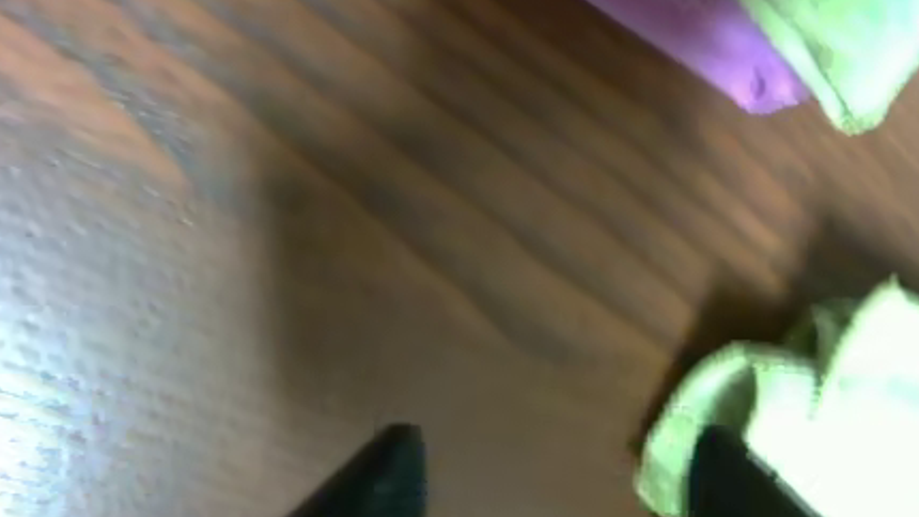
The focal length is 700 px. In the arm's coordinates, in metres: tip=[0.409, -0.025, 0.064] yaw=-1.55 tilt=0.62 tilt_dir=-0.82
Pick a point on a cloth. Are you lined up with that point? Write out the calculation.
Cloth: pixel (911, 436)
Where the gripper would land if it went straight down: (395, 343)
Gap right in the image ≈ 0.131 m
Gap up in the image ≈ -0.033 m
Image right, in the arm's axes = (cos(yaw), sin(yaw)) = (cos(-1.55), sin(-1.55)) = (0.021, -1.000)
Image up, in the arm's axes = (-sin(yaw), cos(yaw)) = (1.000, 0.021)
Move = gap right × image right + gap up × image up = 0.131 × (0.021, -1.000) + (-0.033) × (1.000, 0.021) = (-0.030, -0.132) m
Target = tip + move = (0.409, -0.025) + (-0.030, -0.132) = (0.379, -0.157) m
Length of the move = √((-0.030)² + (-0.132)²) = 0.135 m
Lined up (within 0.02 m)? 0.135 ≥ 0.02, so no
